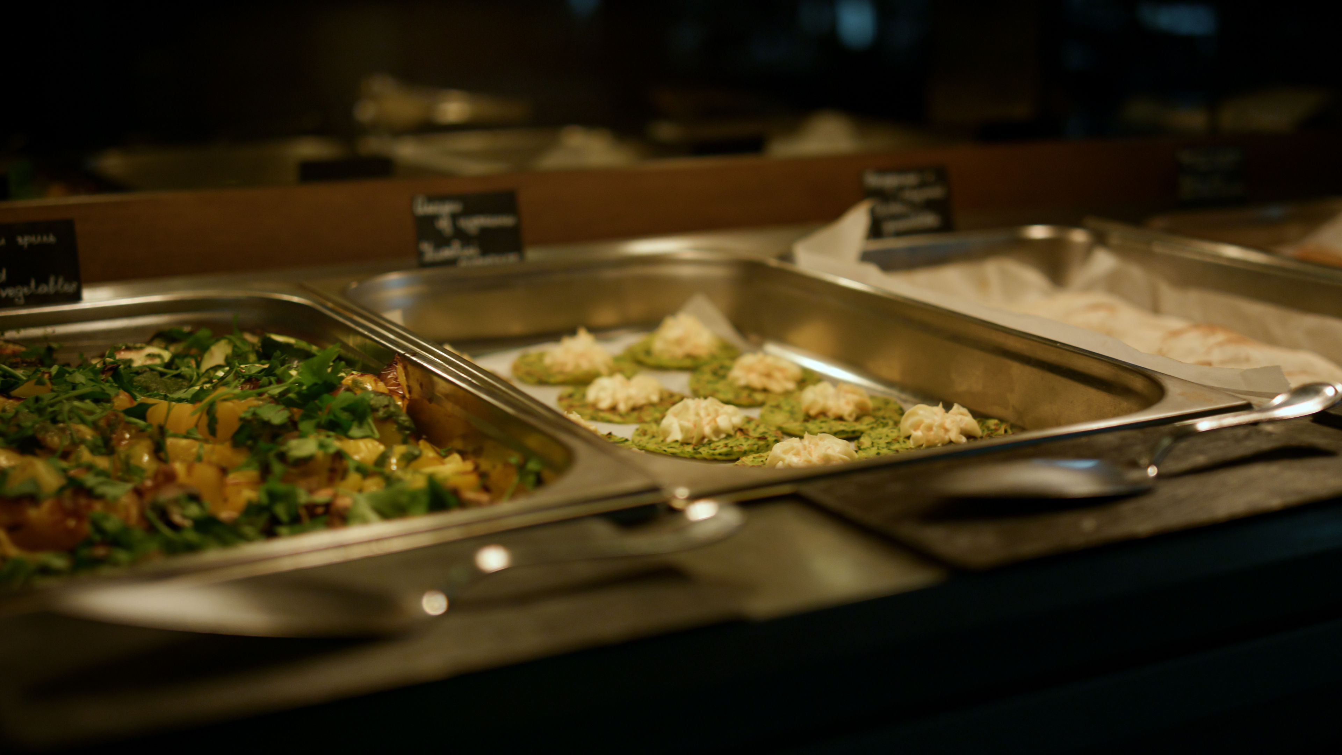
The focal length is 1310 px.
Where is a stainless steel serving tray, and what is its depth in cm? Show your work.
Position in the image: (785, 325)
Endpoints: (316, 285), (1235, 399)
Size in the image = √((1235 − 316)² + (399 − 285)²) = 926 px
True size ≈ 55.4 cm
Depth = focal length × true size / size in the image = 1310 × 55.4 / 926 = 78.4 cm
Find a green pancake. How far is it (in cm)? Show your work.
Position in the image: (901, 444)
Endpoints: (852, 446), (1009, 426)
Size in the image = √((1009 − 852)² + (446 − 426)²) = 158 px
True size ≈ 8.0 cm
Depth = focal length × true size / size in the image = 1310 × 8.0 / 158 = 66.3 cm
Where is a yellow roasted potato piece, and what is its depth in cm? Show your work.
Position in the image: (204, 452)
Endpoints: (164, 444), (246, 458)
Size in the image = √((246 − 164)² + (458 − 444)²) = 83 px
True size ≈ 3.5 cm
Depth = focal length × true size / size in the image = 1310 × 3.5 / 83 = 55.2 cm
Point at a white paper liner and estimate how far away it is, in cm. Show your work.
Position in the image: (1095, 274)
Endpoints: (793, 246), (1341, 355)
Size in the image = √((1341 − 793)² + (355 − 246)²) = 559 px
True size ≈ 35.7 cm
Depth = focal length × true size / size in the image = 1310 × 35.7 / 559 = 83.7 cm
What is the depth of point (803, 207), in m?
0.941
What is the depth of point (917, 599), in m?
0.441
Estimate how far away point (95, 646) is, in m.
0.405
